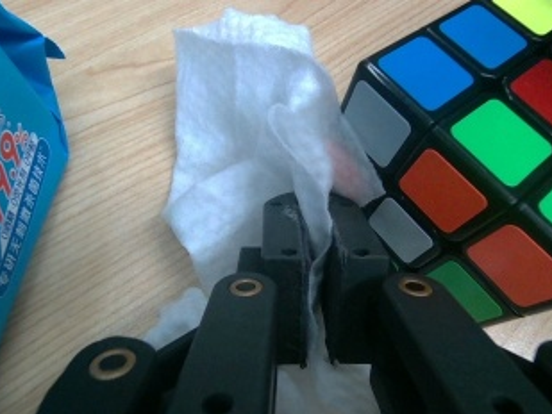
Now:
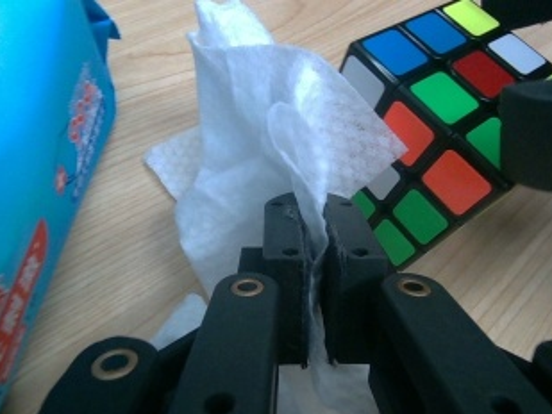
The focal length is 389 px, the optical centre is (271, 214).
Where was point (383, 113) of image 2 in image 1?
[406, 165]
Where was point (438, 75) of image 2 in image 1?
[490, 105]
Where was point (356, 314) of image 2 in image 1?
on the gripper
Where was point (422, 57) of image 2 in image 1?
[466, 78]
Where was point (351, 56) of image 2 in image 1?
[360, 81]
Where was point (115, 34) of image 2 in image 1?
[56, 53]
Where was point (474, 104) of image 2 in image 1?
[545, 147]
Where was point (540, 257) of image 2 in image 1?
out of view
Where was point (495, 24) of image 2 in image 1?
out of view
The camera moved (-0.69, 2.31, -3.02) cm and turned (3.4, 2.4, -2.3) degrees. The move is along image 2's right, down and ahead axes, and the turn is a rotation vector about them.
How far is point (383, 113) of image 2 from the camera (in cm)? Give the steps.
Same point in image 1: (406, 165)
Lens distortion: small
With the camera's turn undone = (406, 165) rotated by (-3.4, -2.4, 2.3) degrees = (389, 194)
Parallax in y = 194 - 113 = 81 px
Pixels from centre = 194 - 214 = -20 px
Depth = (focal length × move down - pixels from centre × move ahead) / parallax = (389 × 2.31 - (-20) × (-3.02)) / 81 = (898.59 - 60.4) / 81 = 838.19 / 81 = 10.3 cm
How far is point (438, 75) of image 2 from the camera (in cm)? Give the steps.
Same point in image 1: (490, 105)
Lens distortion: small
With the camera's turn undone = (490, 105) rotated by (-3.4, -2.4, 2.3) degrees = (470, 140)
Parallax in y = 140 - 75 = 65 px
Pixels from centre = 140 - 214 = -74 px
Depth = (focal length × move down - pixels from centre × move ahead) / parallax = (389 × 2.31 - (-74) × (-3.02)) / 65 = (898.59 - 223.48) / 65 = 675.11 / 65 = 10.4 cm
